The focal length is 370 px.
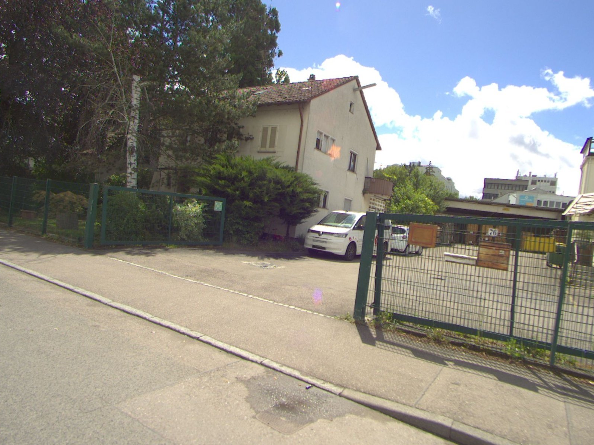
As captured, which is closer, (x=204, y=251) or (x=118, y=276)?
(x=118, y=276)

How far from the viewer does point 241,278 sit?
27.0 ft

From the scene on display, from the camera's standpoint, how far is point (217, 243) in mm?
13061

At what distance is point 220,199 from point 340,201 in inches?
383

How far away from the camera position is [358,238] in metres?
14.3

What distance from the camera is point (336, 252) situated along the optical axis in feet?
44.4

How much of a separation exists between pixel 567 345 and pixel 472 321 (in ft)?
4.66

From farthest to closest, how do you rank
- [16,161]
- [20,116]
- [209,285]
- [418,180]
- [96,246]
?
[418,180] → [16,161] → [20,116] → [96,246] → [209,285]

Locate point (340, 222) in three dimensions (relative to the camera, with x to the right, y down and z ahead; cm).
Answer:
(193, -1, 1613)

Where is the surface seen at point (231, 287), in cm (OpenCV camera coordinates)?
(-132, 126, 740)

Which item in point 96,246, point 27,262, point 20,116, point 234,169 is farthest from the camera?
point 20,116

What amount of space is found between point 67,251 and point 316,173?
464 inches

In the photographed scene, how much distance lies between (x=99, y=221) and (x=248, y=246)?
17.1 ft

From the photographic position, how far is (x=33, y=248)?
979 cm

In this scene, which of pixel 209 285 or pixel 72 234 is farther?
pixel 72 234

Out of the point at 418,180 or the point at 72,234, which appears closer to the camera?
the point at 72,234

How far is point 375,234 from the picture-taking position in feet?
18.4

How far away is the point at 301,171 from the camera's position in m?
17.7

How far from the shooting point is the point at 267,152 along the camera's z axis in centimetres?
1892

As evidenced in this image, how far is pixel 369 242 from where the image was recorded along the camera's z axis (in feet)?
18.5

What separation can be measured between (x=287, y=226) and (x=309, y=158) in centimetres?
338

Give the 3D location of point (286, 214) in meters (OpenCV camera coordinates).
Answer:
(-0.42, -0.32, 15.61)

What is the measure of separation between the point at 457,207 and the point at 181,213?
36365 mm
